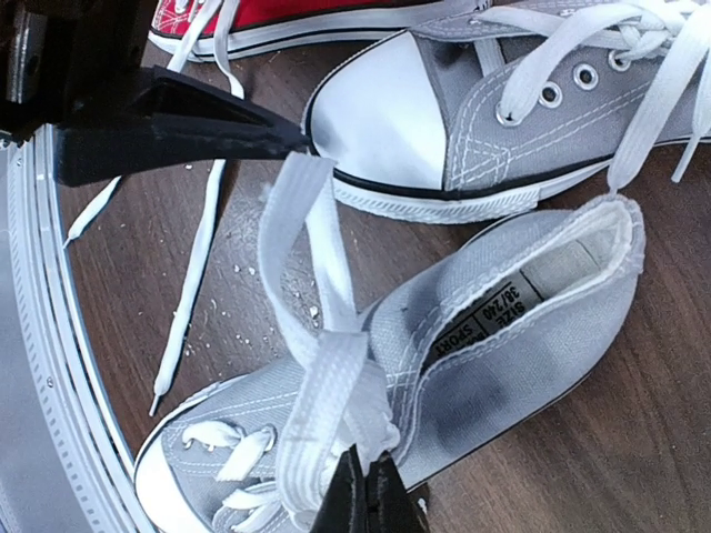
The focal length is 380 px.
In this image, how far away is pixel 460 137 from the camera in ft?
0.37

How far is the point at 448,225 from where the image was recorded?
0.507 feet

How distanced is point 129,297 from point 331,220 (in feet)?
0.62

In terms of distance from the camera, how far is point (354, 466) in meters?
0.08

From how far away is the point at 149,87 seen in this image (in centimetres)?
10.7

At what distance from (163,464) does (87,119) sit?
144mm

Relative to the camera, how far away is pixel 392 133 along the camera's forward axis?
121mm

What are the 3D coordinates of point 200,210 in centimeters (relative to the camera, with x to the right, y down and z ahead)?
(-9.2, -3.1, 20.1)

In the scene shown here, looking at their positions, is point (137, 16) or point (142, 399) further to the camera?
point (142, 399)

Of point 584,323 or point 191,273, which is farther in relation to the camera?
point 191,273

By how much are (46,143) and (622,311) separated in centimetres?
49.9

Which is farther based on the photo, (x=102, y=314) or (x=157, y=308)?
(x=102, y=314)

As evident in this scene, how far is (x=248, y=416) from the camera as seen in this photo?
0.398ft

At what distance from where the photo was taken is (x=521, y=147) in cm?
10.9

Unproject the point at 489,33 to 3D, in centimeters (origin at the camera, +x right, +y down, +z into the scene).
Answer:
(4.3, -7.8, 10.6)

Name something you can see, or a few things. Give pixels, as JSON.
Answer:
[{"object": "lace", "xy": [324, 400]}]

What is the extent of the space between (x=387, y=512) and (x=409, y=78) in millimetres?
127

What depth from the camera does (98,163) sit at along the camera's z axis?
0.289 feet
